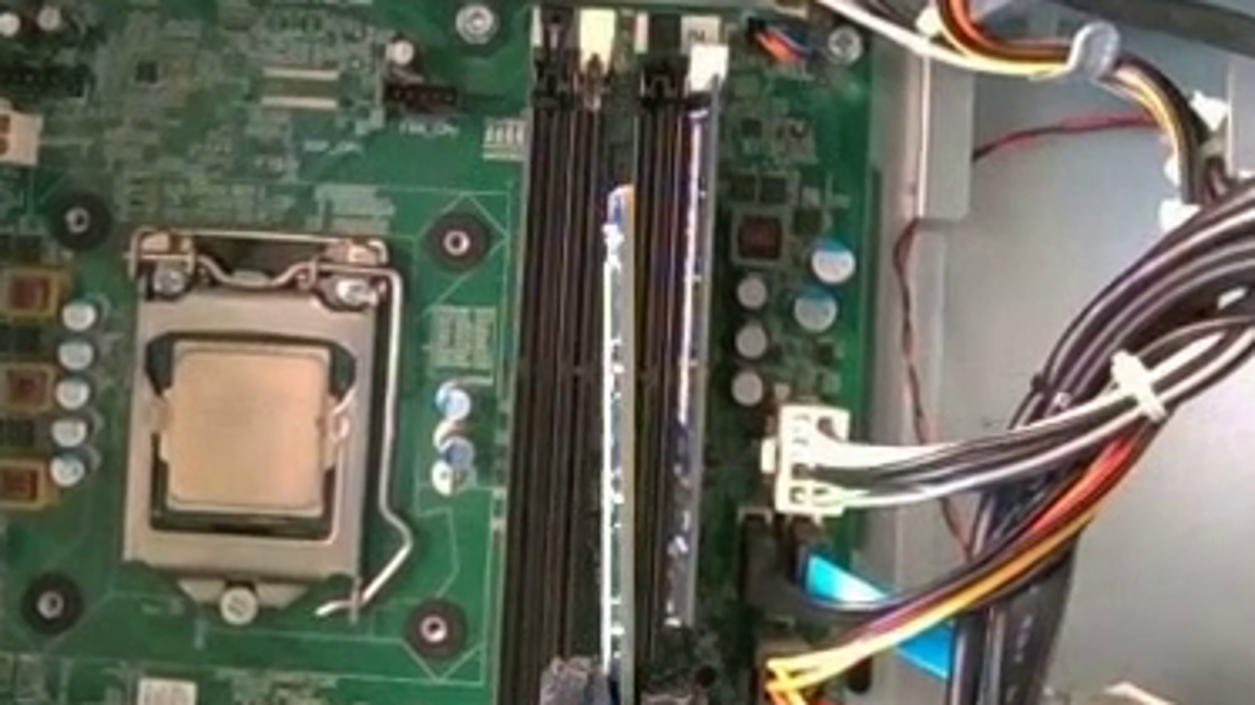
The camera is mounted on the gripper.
The span of the CPU socket from edge to edge is 5 centimeters.
The scene depth at the CPU socket is 26 centimeters.
